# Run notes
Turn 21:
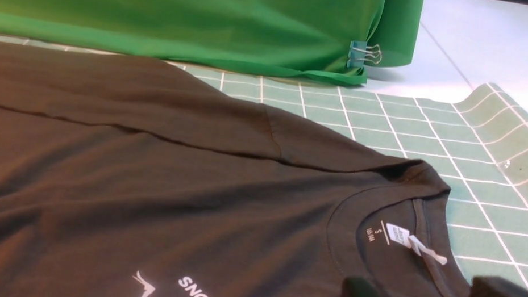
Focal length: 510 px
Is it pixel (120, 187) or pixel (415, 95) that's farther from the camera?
pixel (415, 95)
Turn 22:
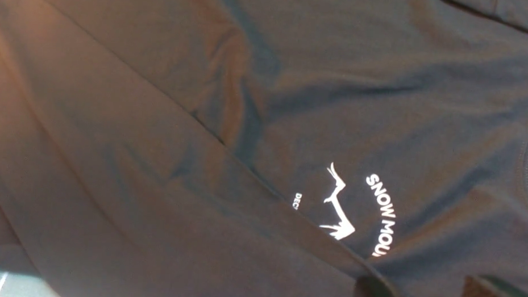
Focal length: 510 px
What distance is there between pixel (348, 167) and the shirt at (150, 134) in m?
0.150 meters
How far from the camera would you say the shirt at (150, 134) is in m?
0.385 meters
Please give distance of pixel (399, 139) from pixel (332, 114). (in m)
0.053 meters
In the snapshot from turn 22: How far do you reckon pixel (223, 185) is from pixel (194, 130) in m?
0.048 meters
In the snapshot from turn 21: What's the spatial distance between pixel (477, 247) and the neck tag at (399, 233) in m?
0.064 meters
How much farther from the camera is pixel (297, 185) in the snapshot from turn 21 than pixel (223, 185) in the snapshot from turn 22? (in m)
0.066 meters
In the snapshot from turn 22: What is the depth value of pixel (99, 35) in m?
0.414 meters
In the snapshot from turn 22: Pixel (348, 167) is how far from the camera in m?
0.388 meters
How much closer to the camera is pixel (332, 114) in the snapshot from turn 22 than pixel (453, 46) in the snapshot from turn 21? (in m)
0.419 meters
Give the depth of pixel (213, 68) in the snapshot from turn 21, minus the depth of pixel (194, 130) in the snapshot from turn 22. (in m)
0.238 meters
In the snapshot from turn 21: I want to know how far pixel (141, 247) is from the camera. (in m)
0.350 meters
